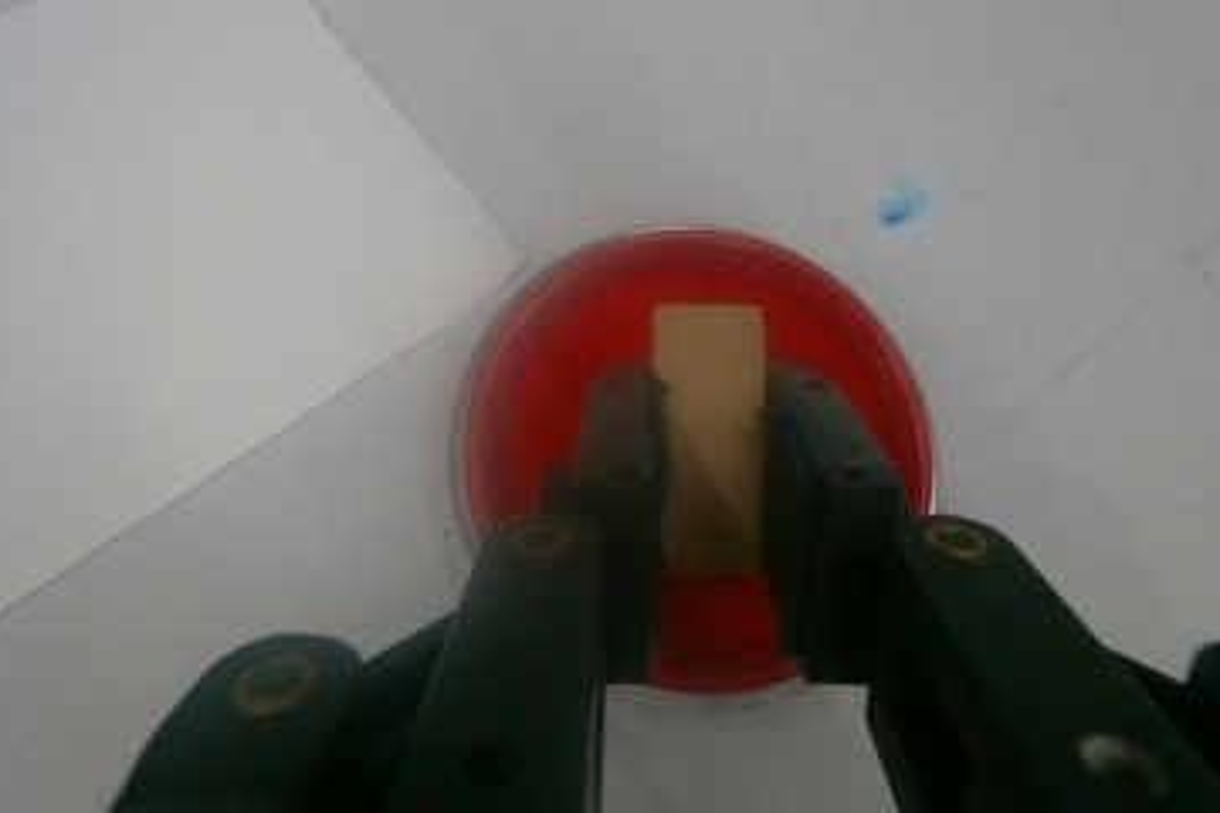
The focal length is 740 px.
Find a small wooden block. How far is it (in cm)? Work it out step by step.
Pixel: (709, 347)
Edges: (709, 306), (709, 570)
Span in the image = 570 - 306 = 264 px
True span: about 3.5 cm
Distance from the camera = focal length * true span / span in the image = 740 * 3.5 / 264 = 9.8 cm
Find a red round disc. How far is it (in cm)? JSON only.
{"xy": [571, 330], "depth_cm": 12.2}
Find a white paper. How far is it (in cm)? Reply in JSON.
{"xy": [211, 235], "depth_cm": 13.3}
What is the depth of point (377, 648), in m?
0.118
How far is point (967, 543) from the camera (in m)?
0.072
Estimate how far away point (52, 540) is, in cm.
11.7
